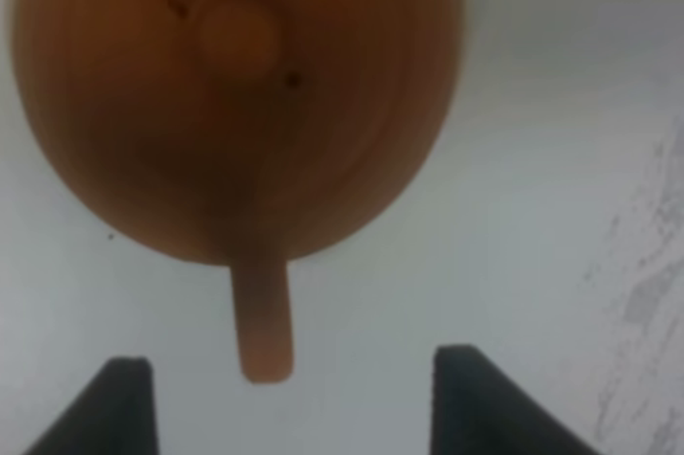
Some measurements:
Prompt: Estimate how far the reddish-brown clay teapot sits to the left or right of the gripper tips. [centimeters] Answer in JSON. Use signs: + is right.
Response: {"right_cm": -0.5}

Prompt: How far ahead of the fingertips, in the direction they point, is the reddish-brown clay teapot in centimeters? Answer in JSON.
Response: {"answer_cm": 4.5}

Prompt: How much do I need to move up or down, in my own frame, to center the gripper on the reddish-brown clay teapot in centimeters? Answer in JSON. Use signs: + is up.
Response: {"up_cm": 2.9}

